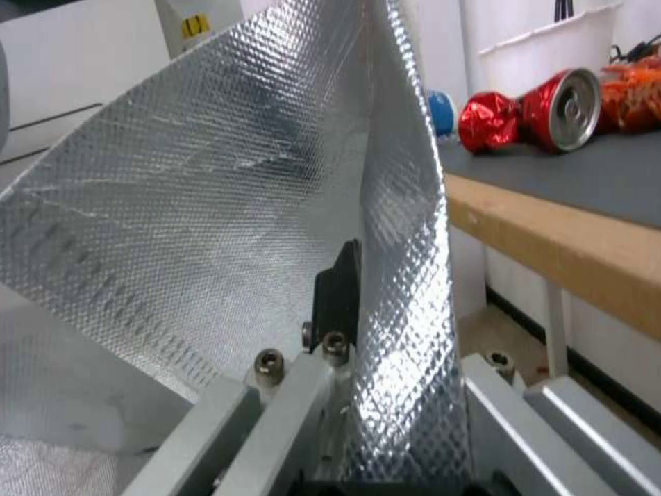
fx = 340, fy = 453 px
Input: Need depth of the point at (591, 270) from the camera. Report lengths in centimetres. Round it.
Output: Approx. 16 cm
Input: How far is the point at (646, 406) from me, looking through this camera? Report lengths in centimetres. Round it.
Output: Approx. 89 cm
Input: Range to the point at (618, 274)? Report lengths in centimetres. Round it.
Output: Approx. 15 cm
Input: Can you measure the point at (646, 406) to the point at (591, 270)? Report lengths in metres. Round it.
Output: Approx. 1.07 m
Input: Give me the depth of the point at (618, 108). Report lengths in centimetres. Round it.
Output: Approx. 29 cm
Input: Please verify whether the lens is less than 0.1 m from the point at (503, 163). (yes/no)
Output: No
